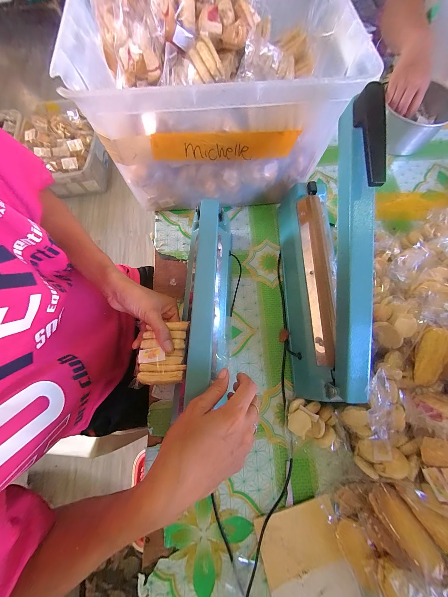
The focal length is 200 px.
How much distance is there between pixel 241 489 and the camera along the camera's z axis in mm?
311

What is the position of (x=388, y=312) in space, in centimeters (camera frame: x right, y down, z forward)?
(25.6, 2.2, 31.5)

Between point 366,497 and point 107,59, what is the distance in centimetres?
80.2

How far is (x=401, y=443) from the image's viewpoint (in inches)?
10.79

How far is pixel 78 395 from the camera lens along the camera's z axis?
253 millimetres

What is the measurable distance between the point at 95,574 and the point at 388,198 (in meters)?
1.505

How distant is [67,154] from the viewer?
111.8 centimetres

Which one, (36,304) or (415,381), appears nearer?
(36,304)

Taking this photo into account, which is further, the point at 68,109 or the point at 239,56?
the point at 68,109

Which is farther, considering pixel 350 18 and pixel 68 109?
pixel 68 109

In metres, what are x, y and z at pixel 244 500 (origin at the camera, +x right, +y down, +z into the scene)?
(0.030, 0.307, 0.308)

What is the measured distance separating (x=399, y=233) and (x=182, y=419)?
547mm

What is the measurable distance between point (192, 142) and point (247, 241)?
0.205 m

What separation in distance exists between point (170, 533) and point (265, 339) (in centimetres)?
31.7

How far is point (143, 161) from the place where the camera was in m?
0.339

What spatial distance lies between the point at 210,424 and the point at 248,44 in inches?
18.70

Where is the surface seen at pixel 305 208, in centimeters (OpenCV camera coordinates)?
(15.1, -16.6, 37.3)

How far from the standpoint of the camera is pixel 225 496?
307mm

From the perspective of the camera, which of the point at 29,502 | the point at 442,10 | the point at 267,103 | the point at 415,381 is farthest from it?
the point at 442,10

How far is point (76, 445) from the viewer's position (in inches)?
17.65

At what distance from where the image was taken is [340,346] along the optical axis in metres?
0.285

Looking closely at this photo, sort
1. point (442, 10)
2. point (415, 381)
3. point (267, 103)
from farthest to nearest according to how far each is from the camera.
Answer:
point (442, 10)
point (415, 381)
point (267, 103)

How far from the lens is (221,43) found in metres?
0.316
